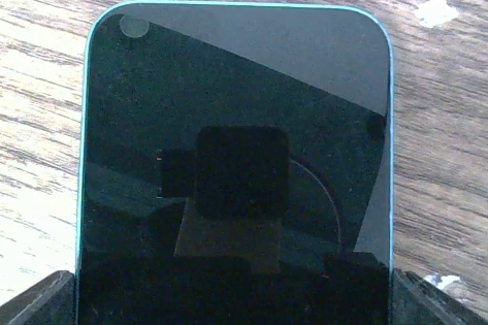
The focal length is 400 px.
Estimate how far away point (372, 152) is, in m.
0.09
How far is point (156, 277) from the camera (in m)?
0.09
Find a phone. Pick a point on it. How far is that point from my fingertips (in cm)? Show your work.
Where the fingertips would meet: pixel (233, 296), depth ≈ 9.5 cm
Phone: pixel (246, 112), depth ≈ 9.3 cm
Ahead = object depth - fingertip depth = 9.3 - 9.5 = -0.2 cm
Right of the fingertips ≈ 0.3 cm
Down from the fingertips ≈ -4.3 cm
Total distance = √(ahead² + right² + down²) = √((-0.2)² + 0.3² + (-4.3)²) = 4.3 cm
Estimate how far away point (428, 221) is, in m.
0.10
